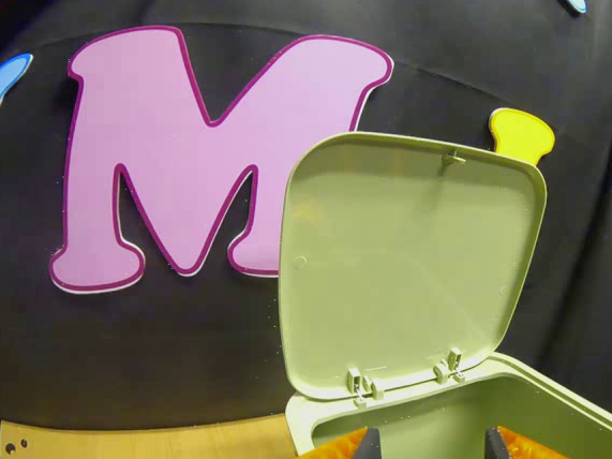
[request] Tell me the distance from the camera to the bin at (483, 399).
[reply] 24.6 cm
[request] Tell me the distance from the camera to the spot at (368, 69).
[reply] 35.3 cm
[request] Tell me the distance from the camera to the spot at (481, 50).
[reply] 38.4 cm
